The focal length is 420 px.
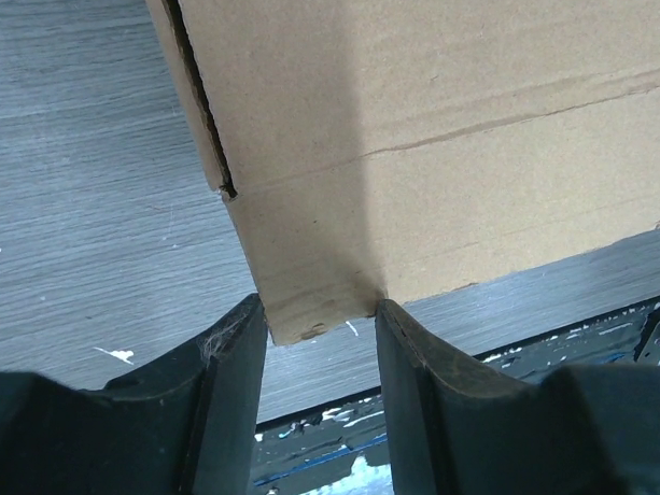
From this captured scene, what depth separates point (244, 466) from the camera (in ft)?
0.36

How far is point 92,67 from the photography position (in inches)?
6.11

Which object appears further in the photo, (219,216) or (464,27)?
(219,216)

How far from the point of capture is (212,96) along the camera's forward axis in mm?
99

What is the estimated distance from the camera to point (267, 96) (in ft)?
0.33

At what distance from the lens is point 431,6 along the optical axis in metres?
0.10

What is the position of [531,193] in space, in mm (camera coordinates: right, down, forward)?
(65, -17, 135)

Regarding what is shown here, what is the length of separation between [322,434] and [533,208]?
0.864 feet

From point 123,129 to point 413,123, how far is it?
0.400 feet

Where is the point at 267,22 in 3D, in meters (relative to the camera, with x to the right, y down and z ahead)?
(-0.014, -0.051, 0.095)

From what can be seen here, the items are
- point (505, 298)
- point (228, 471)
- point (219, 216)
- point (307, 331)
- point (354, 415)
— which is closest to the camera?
point (228, 471)

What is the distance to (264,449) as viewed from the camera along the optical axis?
32.0 centimetres

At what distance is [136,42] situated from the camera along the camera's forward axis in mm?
155

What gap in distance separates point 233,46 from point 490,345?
1.037ft

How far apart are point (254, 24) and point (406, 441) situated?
10.0 cm

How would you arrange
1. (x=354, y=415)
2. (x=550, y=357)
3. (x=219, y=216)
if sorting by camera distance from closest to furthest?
(x=219, y=216)
(x=354, y=415)
(x=550, y=357)

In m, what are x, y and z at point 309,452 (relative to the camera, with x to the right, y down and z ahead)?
(-0.017, 0.167, 0.341)

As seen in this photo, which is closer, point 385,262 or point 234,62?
point 234,62

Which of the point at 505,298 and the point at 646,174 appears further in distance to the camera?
the point at 505,298

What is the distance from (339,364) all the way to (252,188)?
209mm

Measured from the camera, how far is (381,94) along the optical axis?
108 millimetres

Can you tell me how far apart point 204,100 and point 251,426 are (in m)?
0.09

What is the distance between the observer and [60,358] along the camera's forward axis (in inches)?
8.65
